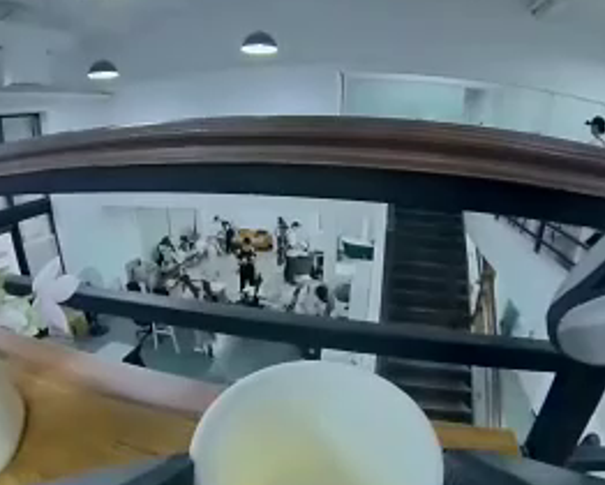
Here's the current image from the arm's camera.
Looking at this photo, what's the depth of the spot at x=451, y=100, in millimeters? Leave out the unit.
5152
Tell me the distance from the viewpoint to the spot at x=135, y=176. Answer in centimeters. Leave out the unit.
37.9
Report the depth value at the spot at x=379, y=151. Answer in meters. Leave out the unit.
0.307
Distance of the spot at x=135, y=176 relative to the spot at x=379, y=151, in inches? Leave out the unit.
10.5
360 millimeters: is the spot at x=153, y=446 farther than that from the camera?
No
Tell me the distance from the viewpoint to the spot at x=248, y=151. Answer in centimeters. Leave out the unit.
33.7
